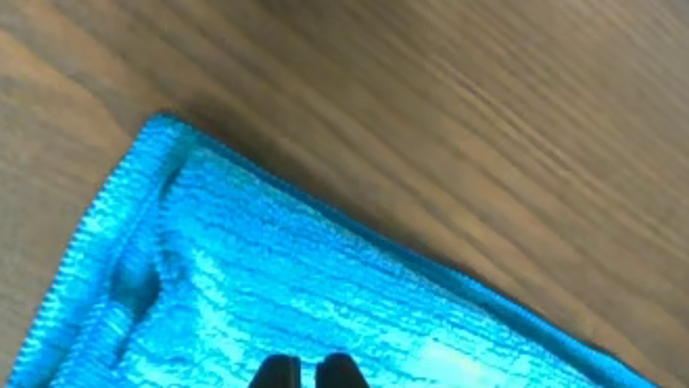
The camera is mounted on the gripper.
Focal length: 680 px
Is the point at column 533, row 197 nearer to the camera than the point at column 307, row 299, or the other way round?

Pretty sure it's the point at column 307, row 299.

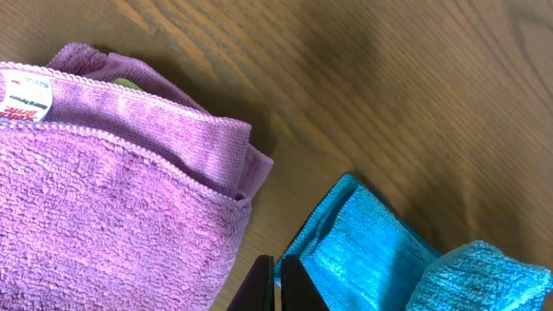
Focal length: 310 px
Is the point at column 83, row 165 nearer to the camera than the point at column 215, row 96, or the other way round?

Pretty sure it's the point at column 83, row 165.

